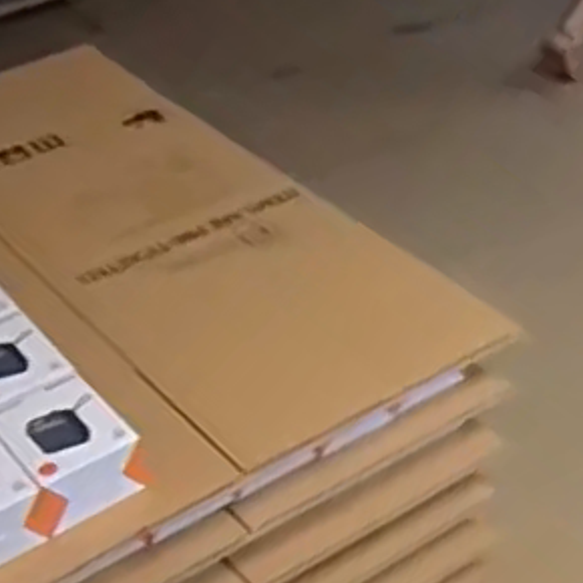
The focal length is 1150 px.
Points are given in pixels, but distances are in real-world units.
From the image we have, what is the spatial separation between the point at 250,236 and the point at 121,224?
0.154 metres

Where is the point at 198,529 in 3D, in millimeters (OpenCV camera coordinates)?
(-84, 214, 1020)

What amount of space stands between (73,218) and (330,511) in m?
0.478

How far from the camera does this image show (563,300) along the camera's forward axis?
2.149 metres

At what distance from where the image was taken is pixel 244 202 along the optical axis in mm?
1343

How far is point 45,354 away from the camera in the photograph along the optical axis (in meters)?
1.016

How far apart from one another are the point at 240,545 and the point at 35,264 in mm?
443

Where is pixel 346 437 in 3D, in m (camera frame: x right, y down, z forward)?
(0.052, 0.138, 1.094)

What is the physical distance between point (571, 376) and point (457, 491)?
0.831m

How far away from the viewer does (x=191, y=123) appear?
4.864 feet

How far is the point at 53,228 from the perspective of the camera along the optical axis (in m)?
1.332

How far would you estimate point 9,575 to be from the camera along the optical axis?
899 mm

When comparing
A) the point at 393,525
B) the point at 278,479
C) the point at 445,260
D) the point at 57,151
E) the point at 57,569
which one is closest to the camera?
the point at 57,569

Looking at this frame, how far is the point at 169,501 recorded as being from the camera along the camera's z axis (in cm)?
96.6

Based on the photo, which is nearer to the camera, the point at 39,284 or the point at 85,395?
the point at 85,395

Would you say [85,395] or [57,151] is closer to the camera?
[85,395]

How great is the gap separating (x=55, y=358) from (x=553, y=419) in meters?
1.109

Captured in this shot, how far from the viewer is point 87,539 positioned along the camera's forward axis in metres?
0.929

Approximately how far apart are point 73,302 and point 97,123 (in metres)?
0.294

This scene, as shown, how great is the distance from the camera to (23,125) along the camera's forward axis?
139.4cm

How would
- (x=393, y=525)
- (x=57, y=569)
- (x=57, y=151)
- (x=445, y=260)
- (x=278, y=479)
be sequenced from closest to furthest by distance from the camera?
(x=57, y=569)
(x=278, y=479)
(x=393, y=525)
(x=57, y=151)
(x=445, y=260)

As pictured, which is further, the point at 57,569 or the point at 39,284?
the point at 39,284

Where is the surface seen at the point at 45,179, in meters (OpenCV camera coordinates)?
(-0.298, -0.135, 1.386)
